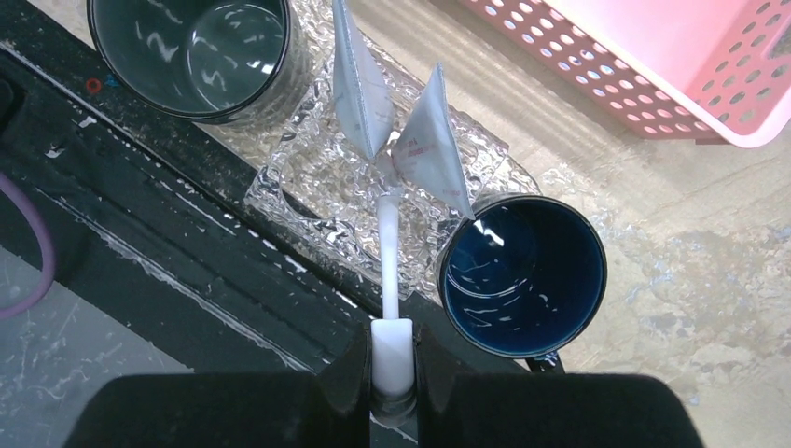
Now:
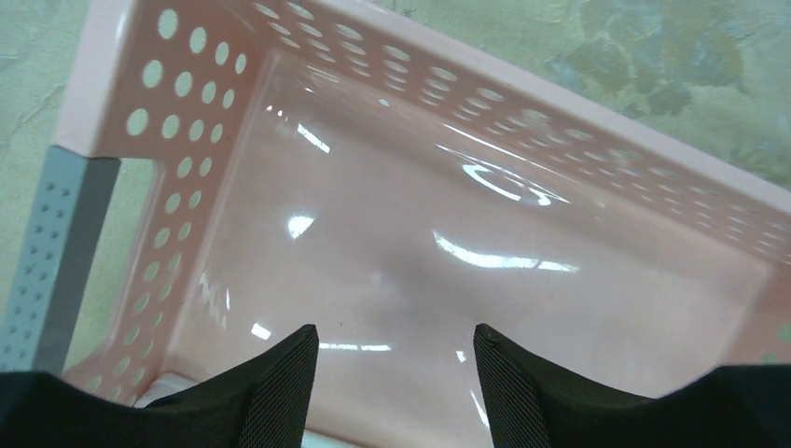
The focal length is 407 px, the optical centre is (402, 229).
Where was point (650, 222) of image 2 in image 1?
out of view
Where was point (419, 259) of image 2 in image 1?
out of view
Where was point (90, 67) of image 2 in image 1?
out of view
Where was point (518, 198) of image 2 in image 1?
out of view
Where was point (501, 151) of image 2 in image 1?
out of view
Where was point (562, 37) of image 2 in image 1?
out of view
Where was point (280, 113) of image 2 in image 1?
out of view
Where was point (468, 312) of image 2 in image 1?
out of view
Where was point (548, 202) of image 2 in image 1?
out of view
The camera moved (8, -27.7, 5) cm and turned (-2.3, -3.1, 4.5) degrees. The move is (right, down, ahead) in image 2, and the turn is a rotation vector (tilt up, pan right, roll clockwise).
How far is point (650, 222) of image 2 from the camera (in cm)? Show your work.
In image 1: out of view, so can't triangulate
Estimated depth ≈ 19.6 cm
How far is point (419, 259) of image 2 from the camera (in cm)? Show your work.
In image 1: out of view, so can't triangulate
Estimated depth ≈ 19.7 cm
